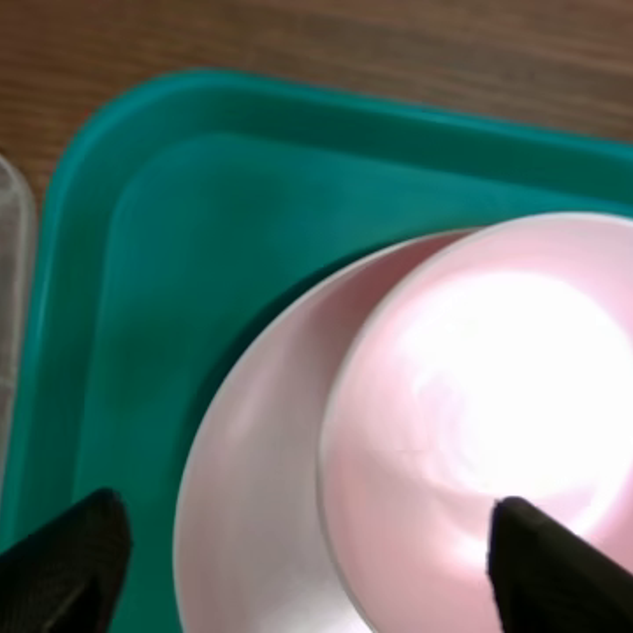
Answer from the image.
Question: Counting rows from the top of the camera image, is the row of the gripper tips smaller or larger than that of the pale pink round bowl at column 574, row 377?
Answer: larger

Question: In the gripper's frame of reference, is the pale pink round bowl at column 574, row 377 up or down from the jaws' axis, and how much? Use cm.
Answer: down by 2.5 centimeters

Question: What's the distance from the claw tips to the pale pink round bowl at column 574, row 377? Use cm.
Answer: 12.2 centimeters

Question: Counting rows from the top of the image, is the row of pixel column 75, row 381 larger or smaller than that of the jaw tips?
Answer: smaller

